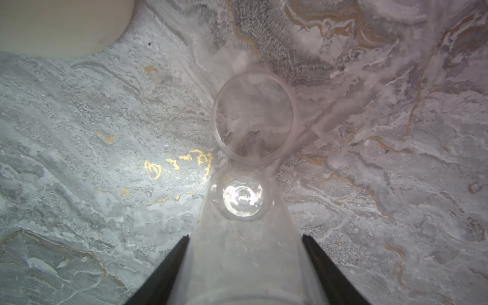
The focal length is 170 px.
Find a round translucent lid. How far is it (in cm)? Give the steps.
Location: (253, 116)
Endpoints: (212, 125), (298, 111)
Size in pixels = √((298 - 212)² + (125 - 111)²) = 87 px
Real size ≈ 7.1 cm
Depth = focal length · real size / size in pixels = 170 · 7.1 / 87 = 13.9 cm
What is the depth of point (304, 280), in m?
0.088
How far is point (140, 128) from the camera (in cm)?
13.7
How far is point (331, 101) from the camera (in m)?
0.138
